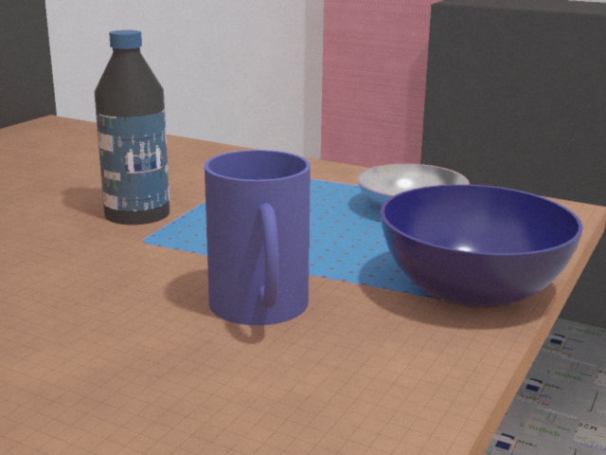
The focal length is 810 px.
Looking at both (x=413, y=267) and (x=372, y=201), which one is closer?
(x=413, y=267)

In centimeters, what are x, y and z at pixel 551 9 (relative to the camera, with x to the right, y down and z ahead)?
(63.3, -55.5, 207.3)

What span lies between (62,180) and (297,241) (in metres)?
0.428

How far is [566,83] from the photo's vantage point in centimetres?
206.5

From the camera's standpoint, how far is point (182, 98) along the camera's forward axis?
2.988 meters

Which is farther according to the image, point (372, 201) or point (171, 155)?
point (171, 155)

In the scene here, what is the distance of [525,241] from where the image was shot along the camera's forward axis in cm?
70.1

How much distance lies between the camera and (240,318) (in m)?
0.612

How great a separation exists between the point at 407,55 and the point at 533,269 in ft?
6.615

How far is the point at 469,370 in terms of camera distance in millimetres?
557

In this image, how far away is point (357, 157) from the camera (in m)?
2.718

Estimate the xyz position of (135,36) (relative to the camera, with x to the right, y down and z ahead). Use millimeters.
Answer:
(-155, -178, 758)

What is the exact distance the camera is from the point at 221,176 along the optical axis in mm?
579

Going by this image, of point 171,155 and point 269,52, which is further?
point 269,52

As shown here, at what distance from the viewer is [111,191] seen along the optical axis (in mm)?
794

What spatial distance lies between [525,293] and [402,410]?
158mm

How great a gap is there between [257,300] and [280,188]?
8.9 centimetres

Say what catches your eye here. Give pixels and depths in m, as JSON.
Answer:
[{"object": "bowl", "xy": [479, 230], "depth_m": 0.722}, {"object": "bottle", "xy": [132, 136], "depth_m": 0.769}]
